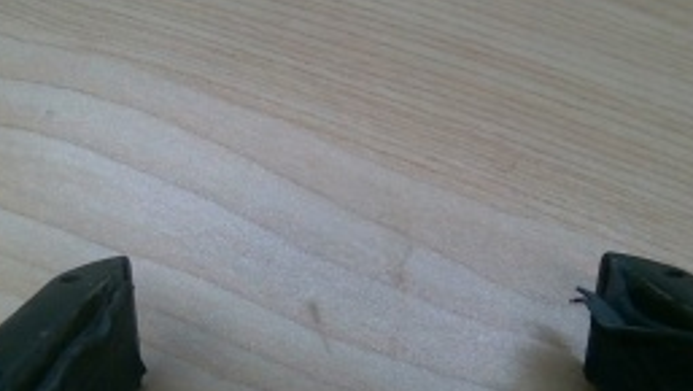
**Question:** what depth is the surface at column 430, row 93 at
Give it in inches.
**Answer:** roughly 5.4 in

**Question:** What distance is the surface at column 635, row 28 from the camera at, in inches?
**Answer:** roughly 6.0 in

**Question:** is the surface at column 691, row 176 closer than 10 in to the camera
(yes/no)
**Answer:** yes

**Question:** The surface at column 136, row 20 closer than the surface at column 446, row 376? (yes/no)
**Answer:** no

